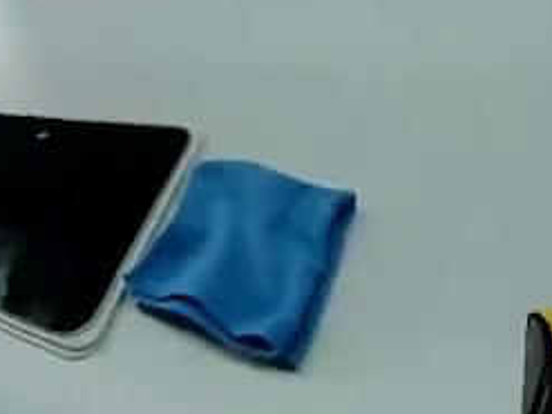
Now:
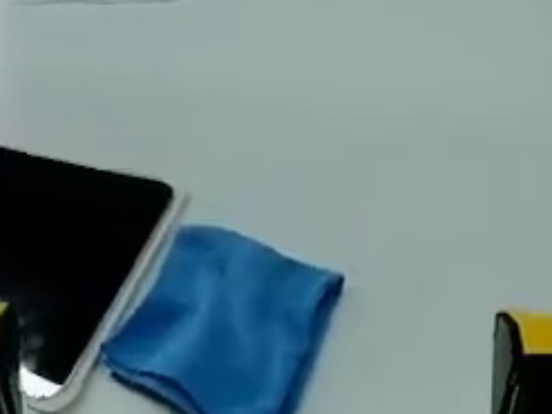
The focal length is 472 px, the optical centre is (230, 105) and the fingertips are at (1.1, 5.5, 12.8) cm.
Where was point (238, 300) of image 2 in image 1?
[254, 222]
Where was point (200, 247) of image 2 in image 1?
[215, 176]
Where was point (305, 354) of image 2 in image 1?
[322, 271]
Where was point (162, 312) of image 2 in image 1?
[182, 239]
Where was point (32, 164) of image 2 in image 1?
[55, 127]
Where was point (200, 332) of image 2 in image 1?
[218, 254]
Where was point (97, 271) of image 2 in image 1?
[117, 217]
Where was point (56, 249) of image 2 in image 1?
[80, 200]
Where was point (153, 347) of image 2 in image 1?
[176, 272]
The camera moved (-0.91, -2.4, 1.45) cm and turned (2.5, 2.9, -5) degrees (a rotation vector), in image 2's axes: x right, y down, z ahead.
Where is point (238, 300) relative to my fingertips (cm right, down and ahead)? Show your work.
Same point in image 1: (254, 222)
Lens distortion: too large to triangulate
Estimated depth ≈ 20.6 cm
Right of the camera ≈ 0.4 cm
Down from the camera ≈ 9.0 cm
Offset = (right, down, depth) - fingertips = (0.4, 9.0, 20.6) - (1.1, 5.5, 12.8) = (-0.7, 3.5, 7.8) cm
Would the fingertips close on that exact spot? no
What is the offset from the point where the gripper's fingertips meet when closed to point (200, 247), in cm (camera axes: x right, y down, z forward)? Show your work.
Same point in image 1: (215, 176)
Lens distortion: too large to triangulate
Estimated depth ≈ 23.6 cm
Right of the camera ≈ -1.6 cm
Down from the camera ≈ 7.3 cm
Offset = (right, down, depth) - fingertips = (-1.6, 7.3, 23.6) - (1.1, 5.5, 12.8) = (-2.7, 1.8, 10.8) cm
Would the fingertips close on that exact spot? no
